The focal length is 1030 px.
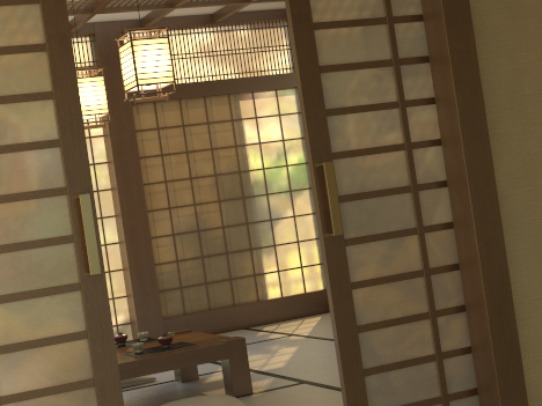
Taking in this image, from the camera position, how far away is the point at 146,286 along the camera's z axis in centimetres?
927

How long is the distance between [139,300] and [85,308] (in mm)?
5515

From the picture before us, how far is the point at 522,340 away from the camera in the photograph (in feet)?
14.7

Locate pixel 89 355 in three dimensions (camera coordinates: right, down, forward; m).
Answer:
(-0.67, 0.57, 3.77)

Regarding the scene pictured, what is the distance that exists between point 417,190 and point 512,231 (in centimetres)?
44

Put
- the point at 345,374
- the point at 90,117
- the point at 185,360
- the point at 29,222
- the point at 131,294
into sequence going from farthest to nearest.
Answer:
1. the point at 131,294
2. the point at 90,117
3. the point at 185,360
4. the point at 345,374
5. the point at 29,222

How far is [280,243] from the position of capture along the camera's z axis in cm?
1001

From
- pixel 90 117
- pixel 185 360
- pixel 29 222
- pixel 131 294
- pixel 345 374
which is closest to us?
pixel 29 222

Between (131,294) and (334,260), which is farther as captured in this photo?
(131,294)

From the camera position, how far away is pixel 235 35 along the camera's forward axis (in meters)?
9.93

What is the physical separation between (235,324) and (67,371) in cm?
600

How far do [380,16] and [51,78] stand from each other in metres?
1.47

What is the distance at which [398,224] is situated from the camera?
14.5 feet

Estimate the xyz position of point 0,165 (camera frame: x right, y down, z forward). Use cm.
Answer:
(-98, -14, 366)

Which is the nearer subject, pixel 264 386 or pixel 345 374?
pixel 345 374

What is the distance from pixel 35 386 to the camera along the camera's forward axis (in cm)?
367

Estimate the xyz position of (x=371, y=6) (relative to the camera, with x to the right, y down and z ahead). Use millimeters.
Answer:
(418, -831, 4411)

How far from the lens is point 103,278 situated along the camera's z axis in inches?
150

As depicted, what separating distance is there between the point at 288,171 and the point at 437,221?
5.65 metres

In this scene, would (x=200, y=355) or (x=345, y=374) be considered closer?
(x=345, y=374)

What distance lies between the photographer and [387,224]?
4379 mm

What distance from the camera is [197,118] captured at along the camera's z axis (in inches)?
382

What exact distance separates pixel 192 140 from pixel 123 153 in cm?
74
